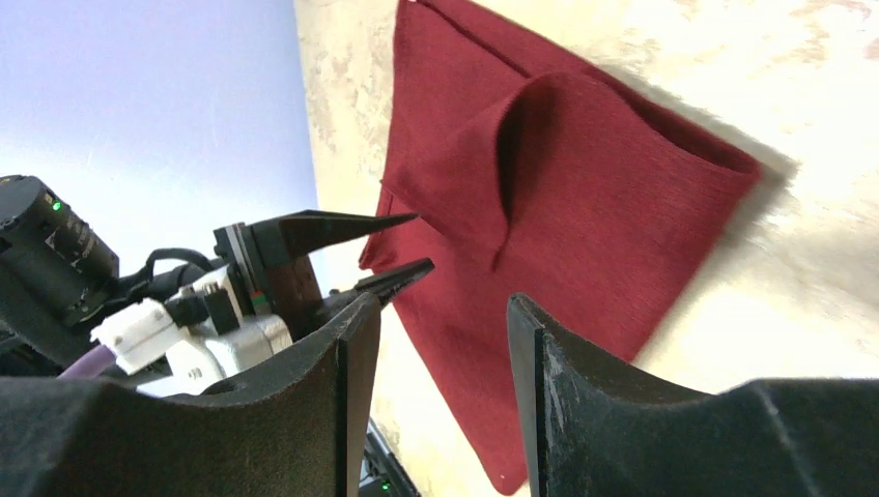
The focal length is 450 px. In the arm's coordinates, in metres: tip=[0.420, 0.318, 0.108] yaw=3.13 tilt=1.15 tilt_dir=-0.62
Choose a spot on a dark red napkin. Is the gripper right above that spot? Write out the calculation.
Dark red napkin: pixel (572, 191)
Going straight down, the gripper lands at: (624, 259)
Gap right in the image ≈ -0.032 m
Gap up in the image ≈ 0.024 m
Image right, in the arm's axes = (cos(yaw), sin(yaw)) = (cos(3.13), sin(3.13)) = (-1.000, 0.012)
Image up, in the arm's axes = (-sin(yaw), cos(yaw)) = (-0.012, -1.000)
Move = gap right · image right + gap up · image up = -0.032 · (-1.000, 0.012) + 0.024 · (-0.012, -1.000) = (0.032, -0.024) m
Goal = tip + move = (0.420, 0.318) + (0.032, -0.024) = (0.452, 0.294) m
Length of the move = √(0.032² + (-0.024)²) = 0.040 m
Lined up (within 0.02 m)? 0.040 ≥ 0.02, so no
